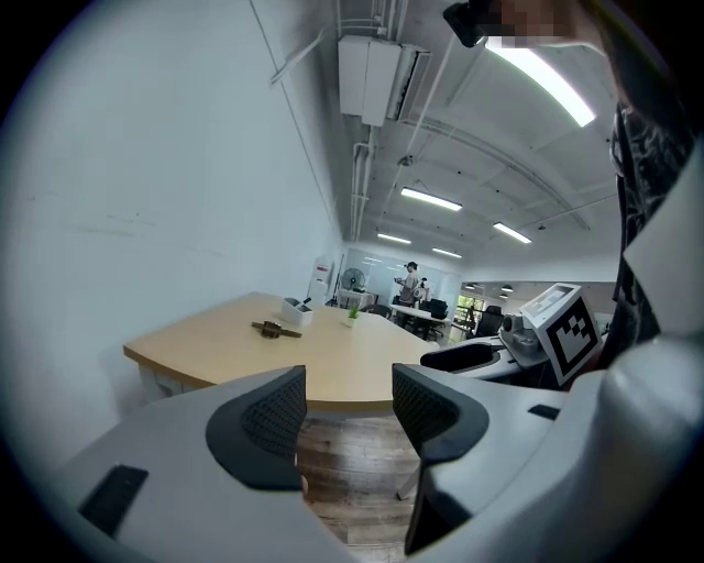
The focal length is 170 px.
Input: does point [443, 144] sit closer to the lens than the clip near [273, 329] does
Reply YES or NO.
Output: NO.
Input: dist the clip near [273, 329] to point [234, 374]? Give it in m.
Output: 0.232 metres.
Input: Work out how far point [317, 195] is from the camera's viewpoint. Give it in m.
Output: 2.203 metres.
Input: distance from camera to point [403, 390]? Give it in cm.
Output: 7.8 centimetres.
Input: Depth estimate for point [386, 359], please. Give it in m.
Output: 0.518 metres.
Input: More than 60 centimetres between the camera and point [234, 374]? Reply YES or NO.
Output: NO.
